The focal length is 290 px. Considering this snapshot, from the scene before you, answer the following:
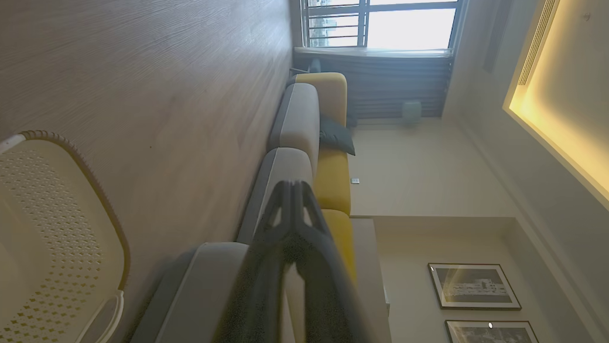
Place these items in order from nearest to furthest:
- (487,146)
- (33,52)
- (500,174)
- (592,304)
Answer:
(33,52)
(592,304)
(500,174)
(487,146)

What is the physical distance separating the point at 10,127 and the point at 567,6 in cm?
410.8

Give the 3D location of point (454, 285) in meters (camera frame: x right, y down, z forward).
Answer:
(1.287, 0.976, 2.513)

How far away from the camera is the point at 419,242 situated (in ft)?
9.345

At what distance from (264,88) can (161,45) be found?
4.280 ft

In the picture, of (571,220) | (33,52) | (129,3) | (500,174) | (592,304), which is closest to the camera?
(33,52)

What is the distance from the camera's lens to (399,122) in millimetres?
4088

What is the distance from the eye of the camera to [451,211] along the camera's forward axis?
2.754 metres

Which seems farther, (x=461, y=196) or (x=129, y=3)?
(x=461, y=196)

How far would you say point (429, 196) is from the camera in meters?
2.930

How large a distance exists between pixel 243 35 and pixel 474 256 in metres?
2.761

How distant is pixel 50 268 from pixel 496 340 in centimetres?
280.0

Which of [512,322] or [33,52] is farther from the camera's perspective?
[512,322]

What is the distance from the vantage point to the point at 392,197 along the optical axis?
2.916 m

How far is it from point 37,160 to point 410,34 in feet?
13.823

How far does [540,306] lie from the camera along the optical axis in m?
2.406

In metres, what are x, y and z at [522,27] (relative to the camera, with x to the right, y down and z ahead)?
(2.424, -1.604, 3.054)

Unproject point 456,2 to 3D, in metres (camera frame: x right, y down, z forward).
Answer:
(1.923, -2.135, 3.478)

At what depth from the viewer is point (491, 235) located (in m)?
2.867

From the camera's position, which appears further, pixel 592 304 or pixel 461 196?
pixel 461 196

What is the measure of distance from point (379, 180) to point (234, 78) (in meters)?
2.100

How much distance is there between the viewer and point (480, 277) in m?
2.577

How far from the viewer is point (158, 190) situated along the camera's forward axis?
0.830 meters
